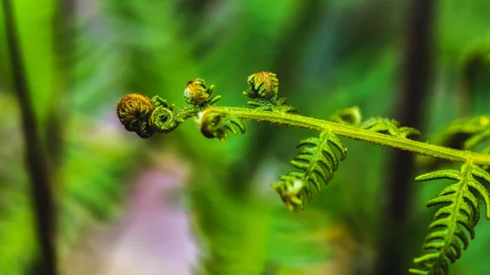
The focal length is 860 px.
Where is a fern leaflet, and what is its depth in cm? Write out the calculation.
Pixel: (310, 169)
Opposite edges: (285, 203), (336, 135)
Size in the image = sqrt((336 - 285)^2 + (203 - 135)^2) = 85 px
Physical size: about 2.4 cm
Depth = focal length * physical size / size in the image = 860 * 2.4 / 85 = 24.3 cm
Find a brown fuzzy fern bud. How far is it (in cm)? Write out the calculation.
Pixel: (135, 113)
Opposite edges: (127, 95), (146, 137)
Size in the image = sqrt((146 - 127)^2 + (137 - 95)^2) = 46 px
Physical size: about 1.3 cm
Depth = focal length * physical size / size in the image = 860 * 1.3 / 46 = 24.3 cm
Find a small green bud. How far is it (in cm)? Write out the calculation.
Pixel: (263, 86)
Opposite edges: (243, 92), (278, 84)
Size in the image = sqrt((278 - 243)^2 + (92 - 84)^2) = 36 px
Physical size: about 1.0 cm
Depth = focal length * physical size / size in the image = 860 * 1.0 / 36 = 23.9 cm
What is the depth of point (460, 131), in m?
0.315
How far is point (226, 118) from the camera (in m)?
0.236
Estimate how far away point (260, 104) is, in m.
0.248
